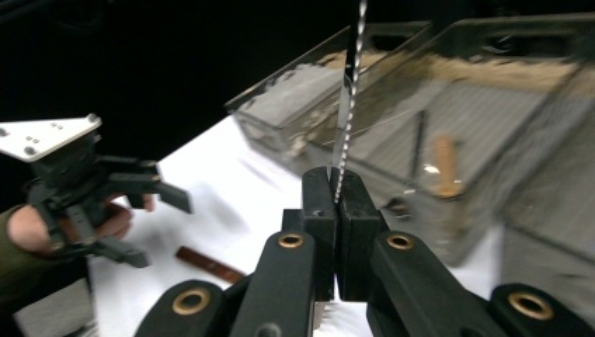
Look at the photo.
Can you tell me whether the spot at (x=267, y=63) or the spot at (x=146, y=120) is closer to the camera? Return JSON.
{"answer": "spot at (x=146, y=120)"}
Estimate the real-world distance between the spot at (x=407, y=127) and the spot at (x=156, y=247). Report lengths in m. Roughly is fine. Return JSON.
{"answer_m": 0.34}
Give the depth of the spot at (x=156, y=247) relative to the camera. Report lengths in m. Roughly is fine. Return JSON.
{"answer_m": 0.37}
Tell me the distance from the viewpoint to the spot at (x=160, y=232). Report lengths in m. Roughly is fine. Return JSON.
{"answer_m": 0.39}
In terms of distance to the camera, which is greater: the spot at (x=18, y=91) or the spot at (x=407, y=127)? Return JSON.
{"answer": "spot at (x=18, y=91)"}
